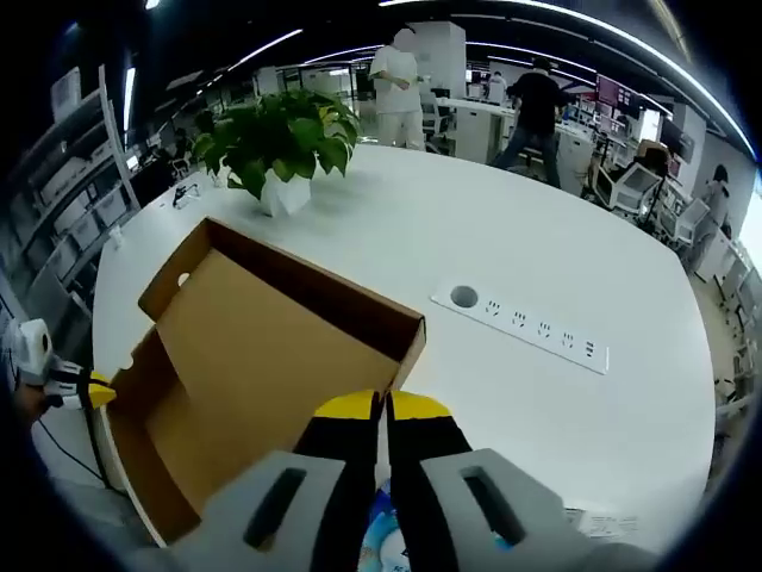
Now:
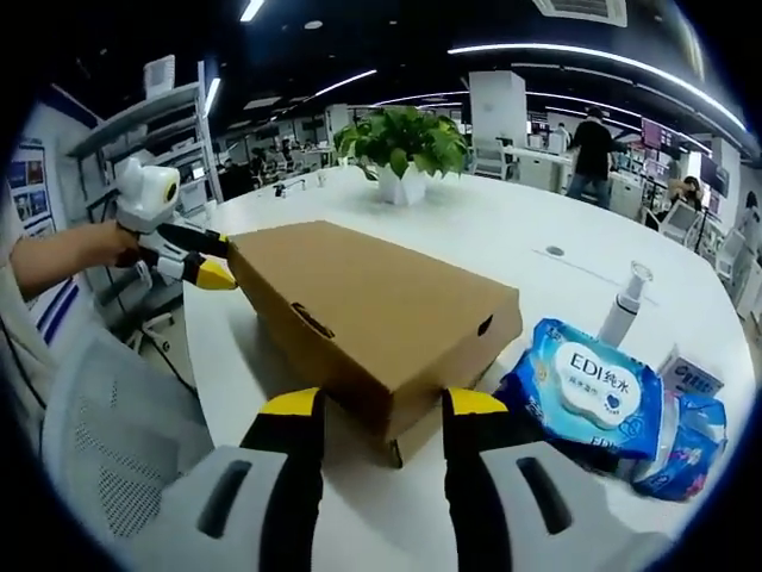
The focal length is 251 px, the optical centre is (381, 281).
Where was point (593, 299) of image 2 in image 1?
[500, 397]
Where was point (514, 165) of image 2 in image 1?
[450, 116]
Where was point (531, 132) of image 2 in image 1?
[471, 81]
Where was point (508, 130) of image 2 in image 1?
[446, 80]
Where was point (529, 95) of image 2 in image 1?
[469, 45]
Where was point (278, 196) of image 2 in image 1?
[175, 206]
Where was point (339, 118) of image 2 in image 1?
[268, 82]
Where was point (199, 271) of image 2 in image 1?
moved
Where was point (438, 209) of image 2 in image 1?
[325, 217]
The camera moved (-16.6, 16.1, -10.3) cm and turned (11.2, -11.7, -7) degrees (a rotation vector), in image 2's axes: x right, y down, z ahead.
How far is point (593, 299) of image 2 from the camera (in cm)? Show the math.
Match in image 1: (500, 397)
Lens distortion: too large to triangulate
Depth ≈ 28.0 cm
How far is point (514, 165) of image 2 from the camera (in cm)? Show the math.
Match in image 1: (450, 116)
Lens distortion: too large to triangulate
Depth ≈ 269.0 cm
